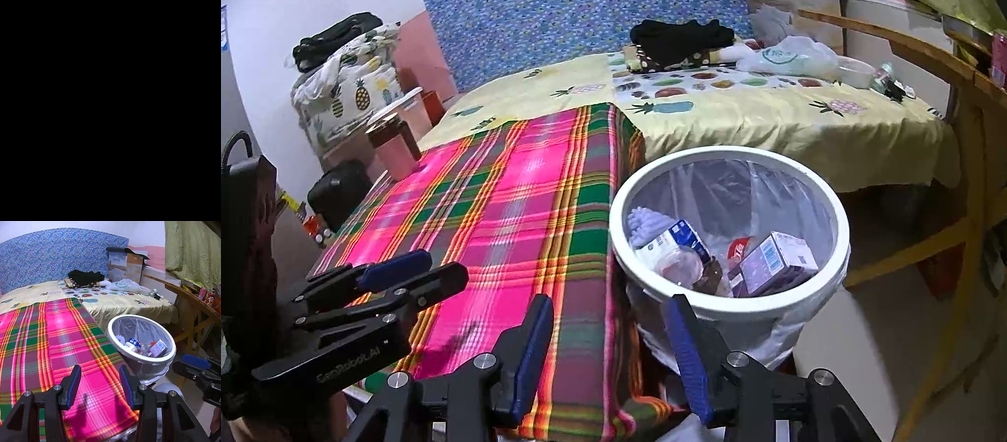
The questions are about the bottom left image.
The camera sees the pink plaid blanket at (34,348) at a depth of 8.2 inches.
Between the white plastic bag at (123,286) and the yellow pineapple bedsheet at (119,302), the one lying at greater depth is the white plastic bag.
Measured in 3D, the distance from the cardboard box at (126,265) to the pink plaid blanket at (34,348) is 49.2 inches.
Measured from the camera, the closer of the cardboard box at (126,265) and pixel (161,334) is pixel (161,334).
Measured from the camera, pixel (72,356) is 8.5 inches away.
